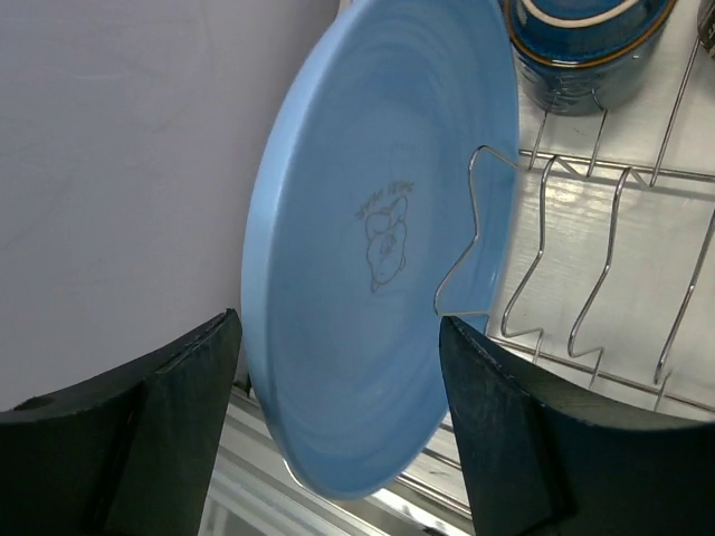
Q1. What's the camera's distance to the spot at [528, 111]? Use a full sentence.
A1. Looking through the camera, the spot at [528, 111] is about 26.9 cm away.

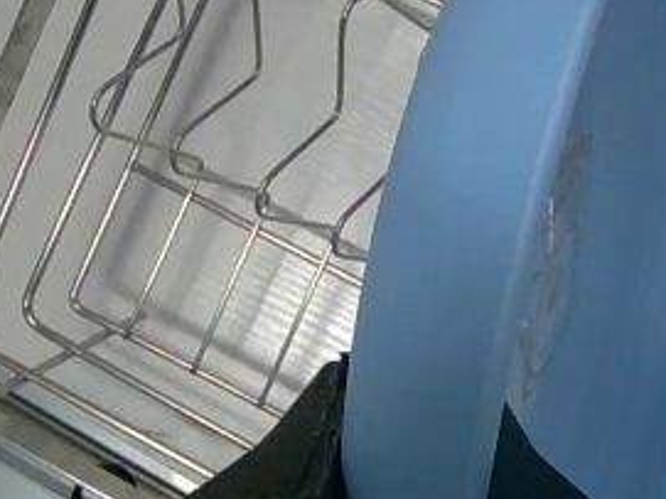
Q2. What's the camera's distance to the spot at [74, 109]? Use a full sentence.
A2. Looking through the camera, the spot at [74, 109] is about 42.5 cm away.

